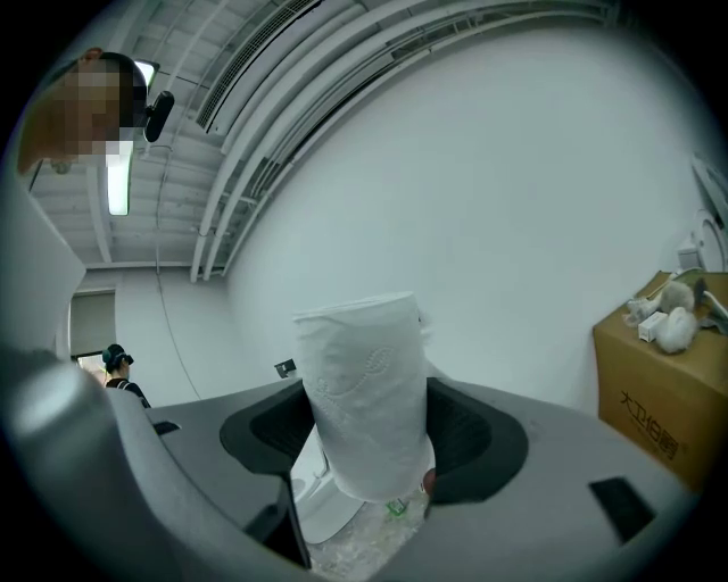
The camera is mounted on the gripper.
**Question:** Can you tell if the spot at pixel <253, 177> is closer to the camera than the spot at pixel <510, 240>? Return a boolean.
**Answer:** false

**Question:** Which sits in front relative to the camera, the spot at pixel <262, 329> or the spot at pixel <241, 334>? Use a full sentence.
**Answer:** In the depth comparison of the spot at pixel <262, 329> and the spot at pixel <241, 334>, the closer one is the spot at pixel <262, 329>.

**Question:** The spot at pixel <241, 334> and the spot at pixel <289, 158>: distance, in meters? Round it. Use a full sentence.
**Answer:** The 3D distance between the spot at pixel <241, 334> and the spot at pixel <289, 158> comes to 2.2m.

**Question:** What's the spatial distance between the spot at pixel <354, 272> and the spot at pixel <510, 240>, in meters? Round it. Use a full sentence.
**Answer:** As the crow flies, the spot at pixel <354, 272> to the spot at pixel <510, 240> is 0.8m.

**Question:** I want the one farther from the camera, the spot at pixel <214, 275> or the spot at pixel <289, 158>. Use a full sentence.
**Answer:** Comparing the spot at pixel <289, 158> and the spot at pixel <214, 275>, the more distant object is the spot at pixel <214, 275>.

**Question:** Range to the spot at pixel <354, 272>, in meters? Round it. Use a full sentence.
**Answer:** In this image, the depth of the spot at pixel <354, 272> is roughly 1.0m.

